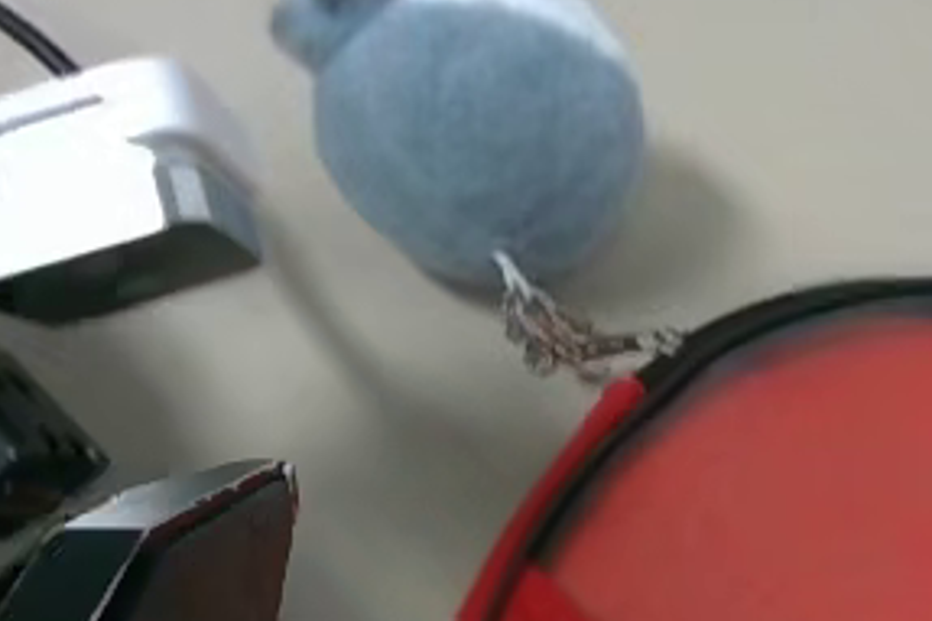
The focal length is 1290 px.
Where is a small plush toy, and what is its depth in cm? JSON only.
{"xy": [478, 105], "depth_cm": 27.1}
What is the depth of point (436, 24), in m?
0.271
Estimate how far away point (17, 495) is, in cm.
19.3
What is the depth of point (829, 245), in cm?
33.9
